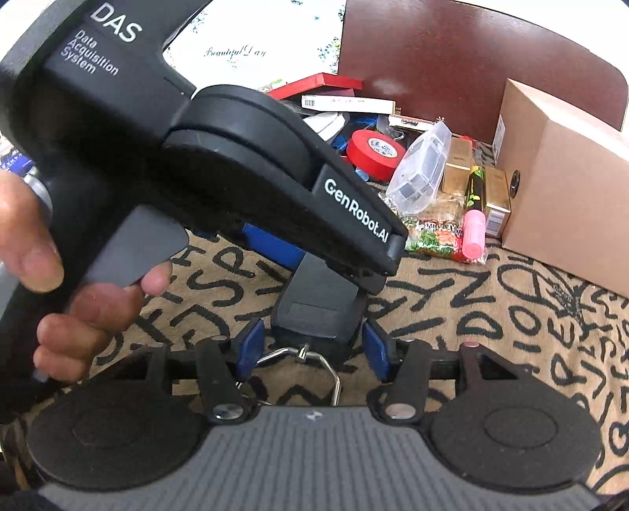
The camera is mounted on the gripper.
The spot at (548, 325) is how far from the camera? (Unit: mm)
Approx. 155 mm.
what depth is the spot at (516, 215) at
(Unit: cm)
Approx. 18.9 cm.
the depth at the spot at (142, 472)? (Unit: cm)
Approx. 3.4 cm.
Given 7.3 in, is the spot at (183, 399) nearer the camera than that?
Yes.
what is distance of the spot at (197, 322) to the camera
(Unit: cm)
Approx. 16.2 cm.
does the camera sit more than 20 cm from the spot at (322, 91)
Yes.
